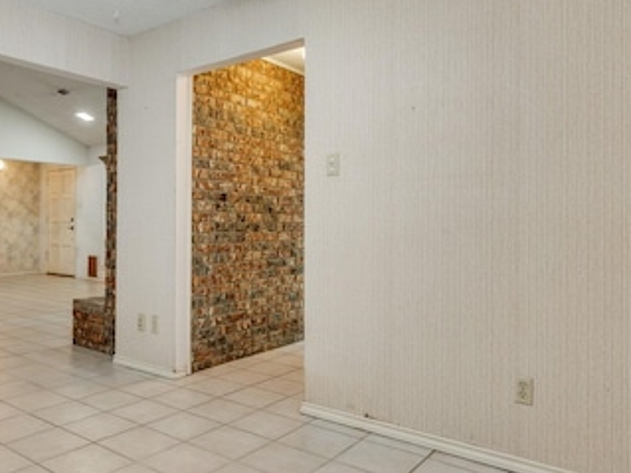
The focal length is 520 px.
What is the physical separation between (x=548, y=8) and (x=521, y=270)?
1.19 metres

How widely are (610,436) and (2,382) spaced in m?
3.47

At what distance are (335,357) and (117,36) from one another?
2915 mm

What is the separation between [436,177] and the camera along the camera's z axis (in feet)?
9.47

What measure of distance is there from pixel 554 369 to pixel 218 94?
2.93m

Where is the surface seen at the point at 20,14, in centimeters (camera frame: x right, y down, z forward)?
(-197, -150, 309)

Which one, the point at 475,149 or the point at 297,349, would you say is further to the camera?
the point at 297,349

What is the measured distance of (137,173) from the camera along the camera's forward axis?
3.93 meters

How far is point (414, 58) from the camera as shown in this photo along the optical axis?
293 centimetres

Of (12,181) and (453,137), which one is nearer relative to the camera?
(453,137)

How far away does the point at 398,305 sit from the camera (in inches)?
117

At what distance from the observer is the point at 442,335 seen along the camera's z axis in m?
2.88

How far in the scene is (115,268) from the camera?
406cm

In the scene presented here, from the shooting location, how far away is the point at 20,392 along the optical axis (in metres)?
3.13

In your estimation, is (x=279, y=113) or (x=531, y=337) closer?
(x=531, y=337)

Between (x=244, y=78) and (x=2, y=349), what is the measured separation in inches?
127

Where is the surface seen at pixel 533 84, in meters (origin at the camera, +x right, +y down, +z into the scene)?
(0.94, -0.70, 2.68)

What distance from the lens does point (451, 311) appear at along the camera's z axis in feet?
9.35

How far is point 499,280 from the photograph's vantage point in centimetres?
276

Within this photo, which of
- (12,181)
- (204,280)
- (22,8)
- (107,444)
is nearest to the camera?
(107,444)

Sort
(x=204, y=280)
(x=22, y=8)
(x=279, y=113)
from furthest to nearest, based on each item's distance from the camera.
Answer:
(x=279, y=113) → (x=204, y=280) → (x=22, y=8)

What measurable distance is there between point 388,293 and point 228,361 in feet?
6.00

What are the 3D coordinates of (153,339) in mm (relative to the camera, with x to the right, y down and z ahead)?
(-1272, 800, 3856)
